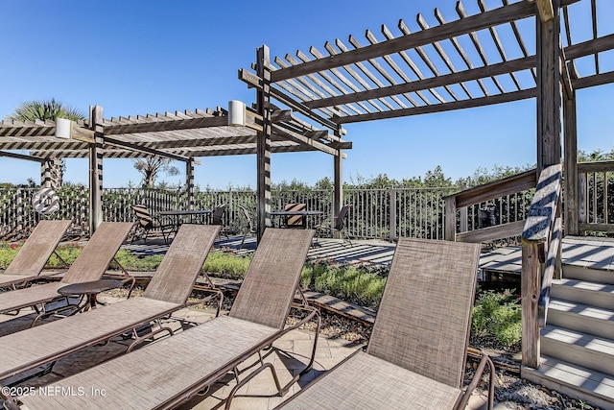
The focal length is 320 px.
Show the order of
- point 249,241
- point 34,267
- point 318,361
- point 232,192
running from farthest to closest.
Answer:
1. point 232,192
2. point 249,241
3. point 34,267
4. point 318,361

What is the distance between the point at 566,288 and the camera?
9.95 ft

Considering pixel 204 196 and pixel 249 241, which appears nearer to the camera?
pixel 249 241

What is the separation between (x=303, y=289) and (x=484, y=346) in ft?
6.92

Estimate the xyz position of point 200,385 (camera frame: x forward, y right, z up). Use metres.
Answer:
(1.69, -0.56, -0.95)

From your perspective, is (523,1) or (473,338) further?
(523,1)

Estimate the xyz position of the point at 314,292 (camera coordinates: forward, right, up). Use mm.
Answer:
(4031, 90, -1093)

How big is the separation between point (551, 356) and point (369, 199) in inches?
252

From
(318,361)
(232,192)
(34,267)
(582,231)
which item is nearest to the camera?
(318,361)

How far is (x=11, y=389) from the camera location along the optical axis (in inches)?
79.9

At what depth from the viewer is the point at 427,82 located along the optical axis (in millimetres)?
5320

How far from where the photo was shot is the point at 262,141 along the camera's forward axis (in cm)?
557

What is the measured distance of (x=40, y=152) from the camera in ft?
33.3

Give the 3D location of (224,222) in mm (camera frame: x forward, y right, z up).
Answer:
(10586, -2729, -568)

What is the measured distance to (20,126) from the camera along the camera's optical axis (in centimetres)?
670

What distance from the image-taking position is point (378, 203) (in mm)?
8641

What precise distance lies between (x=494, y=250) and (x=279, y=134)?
14.8ft

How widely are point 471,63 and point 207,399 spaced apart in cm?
536

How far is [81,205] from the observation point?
35.4ft

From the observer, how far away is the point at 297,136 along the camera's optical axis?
6.60m

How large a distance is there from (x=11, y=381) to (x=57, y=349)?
0.73 m

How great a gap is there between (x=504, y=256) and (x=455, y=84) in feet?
9.73

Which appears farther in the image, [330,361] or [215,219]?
[215,219]
